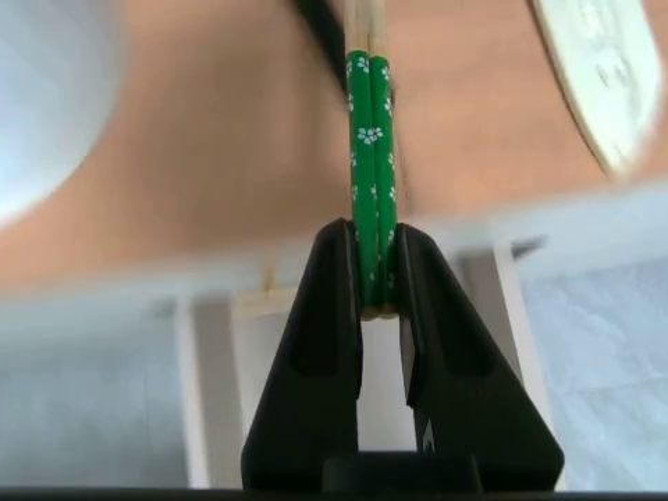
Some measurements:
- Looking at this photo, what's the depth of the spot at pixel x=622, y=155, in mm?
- 189 mm
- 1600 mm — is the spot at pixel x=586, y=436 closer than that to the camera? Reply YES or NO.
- YES
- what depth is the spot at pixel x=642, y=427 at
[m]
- 0.859 m
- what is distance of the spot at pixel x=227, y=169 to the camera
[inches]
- 8.2 in
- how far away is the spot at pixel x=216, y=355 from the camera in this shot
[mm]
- 516 mm
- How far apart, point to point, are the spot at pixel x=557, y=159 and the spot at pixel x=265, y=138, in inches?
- 5.1 in
